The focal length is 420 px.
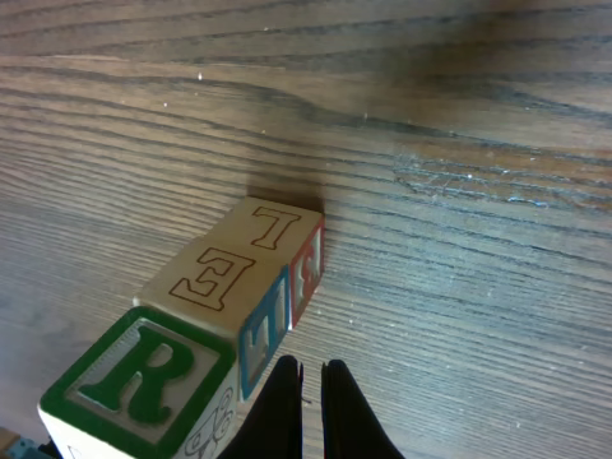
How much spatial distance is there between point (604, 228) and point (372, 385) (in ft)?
0.379

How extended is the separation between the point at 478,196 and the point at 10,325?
339 mm

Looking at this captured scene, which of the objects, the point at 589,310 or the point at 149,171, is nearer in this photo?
the point at 589,310

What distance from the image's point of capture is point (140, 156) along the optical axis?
16.2 cm

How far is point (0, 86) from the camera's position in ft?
0.561

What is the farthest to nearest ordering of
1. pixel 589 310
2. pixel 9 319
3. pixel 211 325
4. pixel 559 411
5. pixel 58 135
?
1. pixel 9 319
2. pixel 58 135
3. pixel 559 411
4. pixel 589 310
5. pixel 211 325

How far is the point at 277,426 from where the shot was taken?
0.063m

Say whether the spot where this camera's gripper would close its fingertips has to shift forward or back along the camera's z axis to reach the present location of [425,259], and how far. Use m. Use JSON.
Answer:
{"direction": "forward", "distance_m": 0.041}

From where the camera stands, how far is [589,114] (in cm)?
9.5

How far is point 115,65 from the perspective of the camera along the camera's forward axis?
142mm

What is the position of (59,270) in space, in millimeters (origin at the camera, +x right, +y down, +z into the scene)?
(-138, 23, 237)

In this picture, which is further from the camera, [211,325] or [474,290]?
[474,290]

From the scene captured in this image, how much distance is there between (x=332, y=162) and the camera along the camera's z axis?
0.130 m

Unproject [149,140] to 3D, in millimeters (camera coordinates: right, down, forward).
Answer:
(-58, -33, 155)

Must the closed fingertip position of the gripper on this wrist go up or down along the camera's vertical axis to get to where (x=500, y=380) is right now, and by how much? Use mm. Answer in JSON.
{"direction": "down", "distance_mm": 23}

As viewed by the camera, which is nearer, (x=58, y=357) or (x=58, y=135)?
(x=58, y=135)

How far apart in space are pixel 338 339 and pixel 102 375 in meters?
0.106

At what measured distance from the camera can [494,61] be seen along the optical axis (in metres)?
0.097

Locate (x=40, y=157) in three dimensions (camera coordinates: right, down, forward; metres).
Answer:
(-0.117, -0.032, 0.186)

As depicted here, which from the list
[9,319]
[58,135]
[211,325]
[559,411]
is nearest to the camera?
[211,325]

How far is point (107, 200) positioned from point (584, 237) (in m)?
0.181

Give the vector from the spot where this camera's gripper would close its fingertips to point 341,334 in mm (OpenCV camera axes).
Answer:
(11, 10, 79)

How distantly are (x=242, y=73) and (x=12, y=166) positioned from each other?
141 mm

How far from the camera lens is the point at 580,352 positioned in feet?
0.435

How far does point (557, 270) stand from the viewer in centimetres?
12.0

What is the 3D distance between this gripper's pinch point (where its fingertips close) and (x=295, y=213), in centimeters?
6.1

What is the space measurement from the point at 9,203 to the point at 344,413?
0.223 m
